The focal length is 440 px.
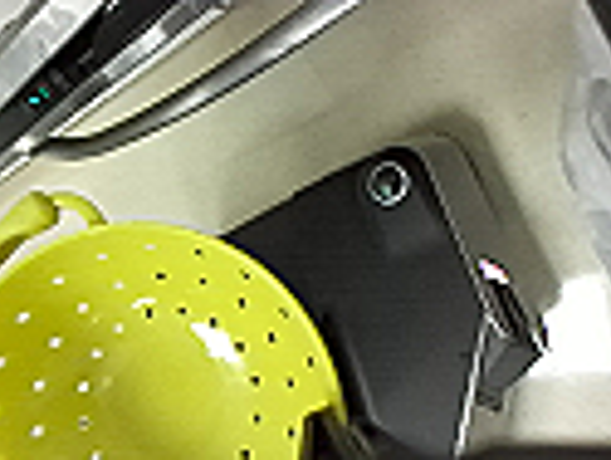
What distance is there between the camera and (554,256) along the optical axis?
748mm

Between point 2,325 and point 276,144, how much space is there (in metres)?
0.91

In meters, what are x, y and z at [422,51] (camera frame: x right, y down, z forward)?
(0.217, -0.334, 0.846)

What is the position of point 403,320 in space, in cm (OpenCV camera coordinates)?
(12.4, 11.6, 58.0)

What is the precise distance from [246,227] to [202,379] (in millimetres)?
641

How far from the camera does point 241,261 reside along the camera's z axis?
0.15 m

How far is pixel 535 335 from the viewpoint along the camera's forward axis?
579 millimetres

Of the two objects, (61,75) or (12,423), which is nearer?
(12,423)

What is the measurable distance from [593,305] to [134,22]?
0.75 metres

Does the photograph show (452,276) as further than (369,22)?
No

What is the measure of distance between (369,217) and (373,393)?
0.23 m

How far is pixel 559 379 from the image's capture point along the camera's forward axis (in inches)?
29.75

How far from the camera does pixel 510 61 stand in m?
0.77

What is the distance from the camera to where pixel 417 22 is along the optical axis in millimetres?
847

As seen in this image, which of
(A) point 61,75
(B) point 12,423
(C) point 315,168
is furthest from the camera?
(C) point 315,168

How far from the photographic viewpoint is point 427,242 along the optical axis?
22.32 inches

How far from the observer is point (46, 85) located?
0.37 metres
